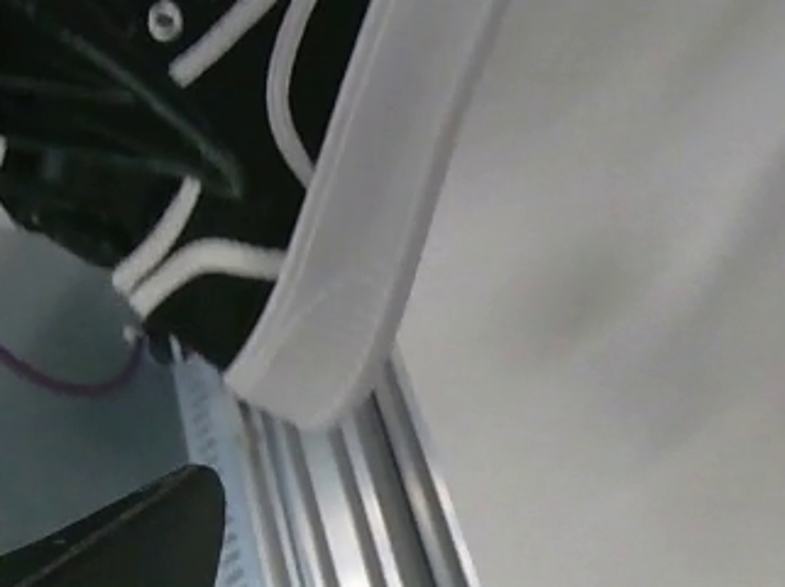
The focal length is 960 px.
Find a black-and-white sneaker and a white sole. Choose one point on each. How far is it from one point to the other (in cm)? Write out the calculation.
Black-and-white sneaker: at (331, 15), depth: about 25.0 cm
White sole: at (316, 350), depth: about 28.6 cm
Gap in the image plane: about 8.8 cm
Depth gap = 28.6 - 25.0 = 3.6 cm
Total distance = sqrt(gap in the image plane^2 + depth gap^2) = sqrt(8.8^2 + 3.6^2) = 9.5 cm
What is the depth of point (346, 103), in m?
0.257
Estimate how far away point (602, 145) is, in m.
0.451
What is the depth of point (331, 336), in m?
0.285
